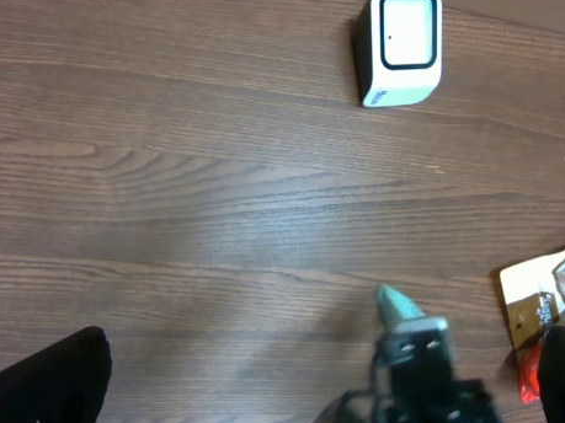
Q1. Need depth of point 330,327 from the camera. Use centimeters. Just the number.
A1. 47.1

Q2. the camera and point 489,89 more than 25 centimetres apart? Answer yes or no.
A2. yes

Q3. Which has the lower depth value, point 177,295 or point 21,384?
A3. point 21,384

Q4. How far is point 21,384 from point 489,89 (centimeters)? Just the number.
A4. 60.9

